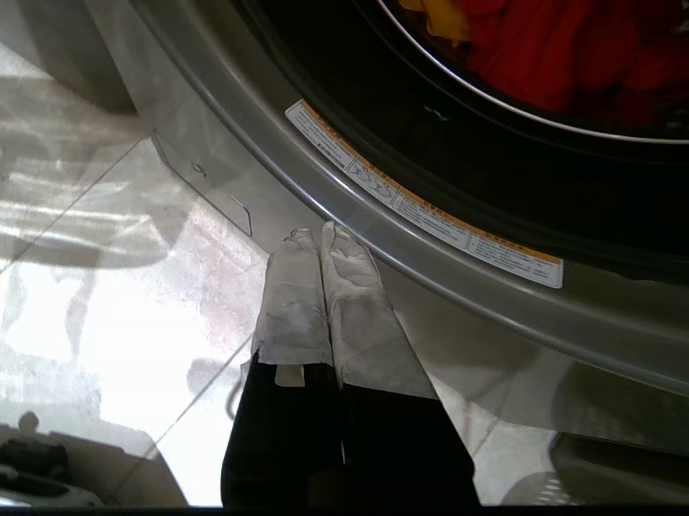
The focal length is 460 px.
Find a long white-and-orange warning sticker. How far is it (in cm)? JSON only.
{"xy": [420, 215], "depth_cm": 36.7}
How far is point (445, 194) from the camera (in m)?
0.332
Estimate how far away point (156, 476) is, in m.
0.610
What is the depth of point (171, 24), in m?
0.349
